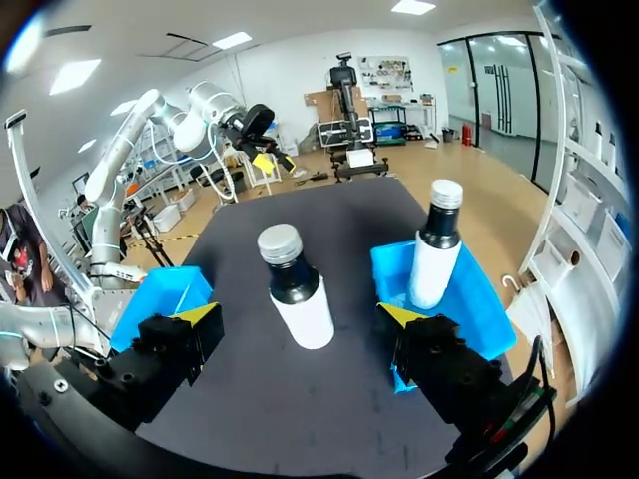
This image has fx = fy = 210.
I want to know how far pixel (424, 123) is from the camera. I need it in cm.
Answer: About 351.8cm
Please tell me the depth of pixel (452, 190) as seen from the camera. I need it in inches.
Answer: About 7.7in
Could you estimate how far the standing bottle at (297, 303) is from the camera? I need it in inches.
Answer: About 8.5in
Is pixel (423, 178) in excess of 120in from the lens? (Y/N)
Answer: N
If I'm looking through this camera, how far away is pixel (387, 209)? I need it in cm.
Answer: About 54.1cm
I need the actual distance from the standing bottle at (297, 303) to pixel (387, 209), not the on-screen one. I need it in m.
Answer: About 0.421m
